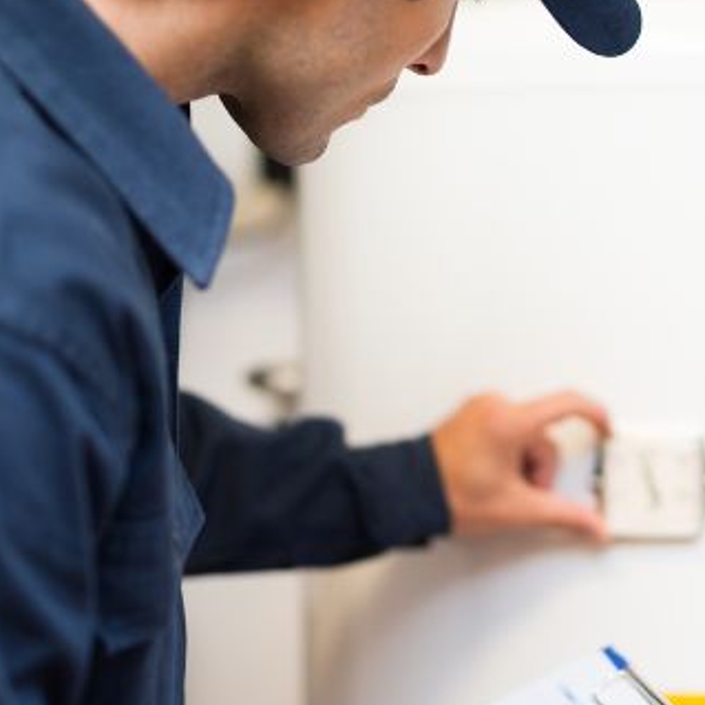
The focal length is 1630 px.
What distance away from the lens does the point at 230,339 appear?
1756 millimetres

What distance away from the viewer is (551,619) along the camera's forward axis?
1.05 meters

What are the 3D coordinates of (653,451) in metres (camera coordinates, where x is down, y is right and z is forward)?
(0.06, 0.19, 1.01)

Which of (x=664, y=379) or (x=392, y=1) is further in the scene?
(x=664, y=379)

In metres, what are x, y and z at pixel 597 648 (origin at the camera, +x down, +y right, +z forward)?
(0.19, 0.16, 1.04)

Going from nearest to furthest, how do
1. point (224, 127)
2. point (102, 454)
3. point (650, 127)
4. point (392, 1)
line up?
point (102, 454) → point (392, 1) → point (650, 127) → point (224, 127)

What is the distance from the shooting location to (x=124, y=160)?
24.9 inches

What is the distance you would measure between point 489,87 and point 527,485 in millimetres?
253

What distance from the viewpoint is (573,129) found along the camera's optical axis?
1.00 metres

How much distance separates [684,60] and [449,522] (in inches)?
13.0

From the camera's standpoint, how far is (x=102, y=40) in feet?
2.06

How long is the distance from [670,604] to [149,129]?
1.75ft

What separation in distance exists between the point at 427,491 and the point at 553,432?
0.09 metres

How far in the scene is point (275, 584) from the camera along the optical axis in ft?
5.88

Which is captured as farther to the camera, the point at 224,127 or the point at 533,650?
the point at 224,127

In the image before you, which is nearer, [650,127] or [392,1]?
[392,1]

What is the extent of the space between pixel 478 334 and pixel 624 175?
14 centimetres

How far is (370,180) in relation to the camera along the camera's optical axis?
1.08 metres

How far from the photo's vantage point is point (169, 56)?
2.24 feet

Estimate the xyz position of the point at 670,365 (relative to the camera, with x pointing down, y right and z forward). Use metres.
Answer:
(0.01, 0.20, 1.00)

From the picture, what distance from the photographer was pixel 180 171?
65 centimetres

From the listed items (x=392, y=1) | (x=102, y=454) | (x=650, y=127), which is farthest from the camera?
(x=650, y=127)

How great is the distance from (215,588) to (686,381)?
909 mm
